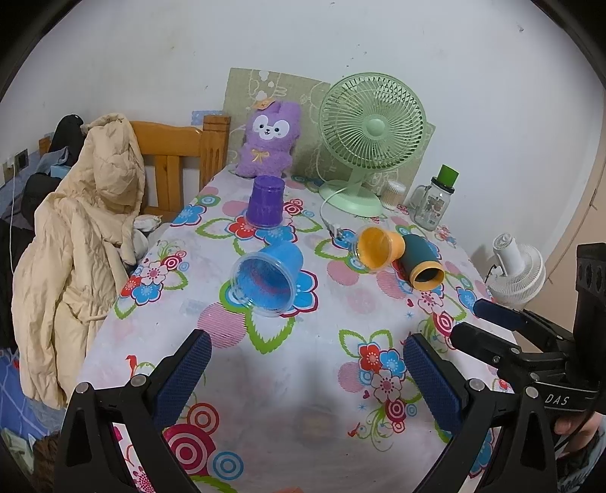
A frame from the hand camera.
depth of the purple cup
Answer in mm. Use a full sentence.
Along the camera's viewing axis, the purple cup is 370 mm out.
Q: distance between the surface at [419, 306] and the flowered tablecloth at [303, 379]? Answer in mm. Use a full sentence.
A string stretched from the surface at [419, 306] to the flowered tablecloth at [303, 379] would measure 231 mm.
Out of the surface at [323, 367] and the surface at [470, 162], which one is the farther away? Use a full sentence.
Between the surface at [470, 162] and the surface at [323, 367], the one that lies farther from the camera is the surface at [470, 162].
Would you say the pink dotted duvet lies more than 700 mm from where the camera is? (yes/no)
The camera can't see the pink dotted duvet from here.
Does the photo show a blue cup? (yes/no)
yes
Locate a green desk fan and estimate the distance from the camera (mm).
[369, 133], 375 mm
